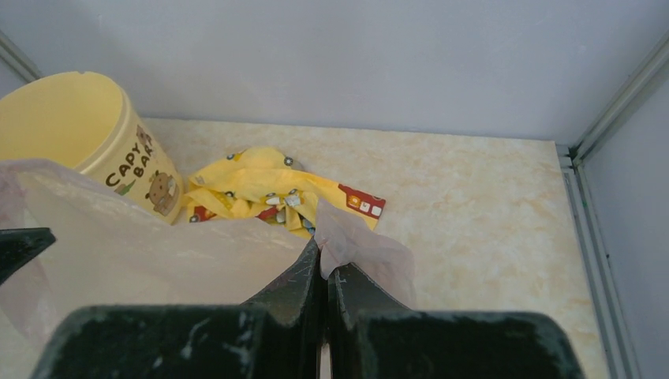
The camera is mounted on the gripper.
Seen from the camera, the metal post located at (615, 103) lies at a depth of 597 mm.
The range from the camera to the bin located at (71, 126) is 599 mm.
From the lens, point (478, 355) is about 30 mm away.
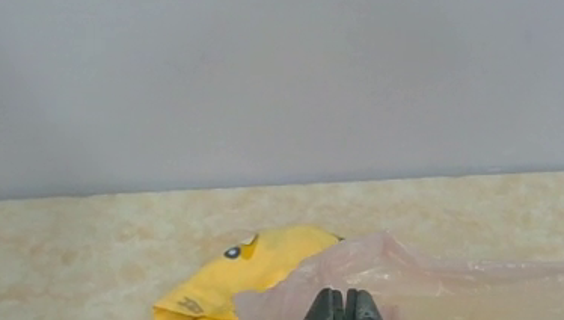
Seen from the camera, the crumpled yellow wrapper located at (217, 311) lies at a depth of 669 mm.
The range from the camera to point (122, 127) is 746 mm.
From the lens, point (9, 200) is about 789 mm away.
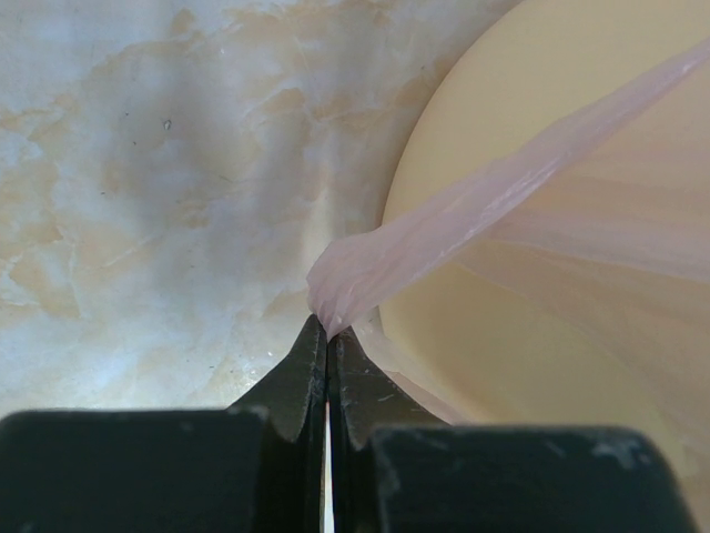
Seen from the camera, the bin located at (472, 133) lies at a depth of 148 mm.
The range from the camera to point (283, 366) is 101 mm.
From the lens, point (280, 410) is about 78 mm away.
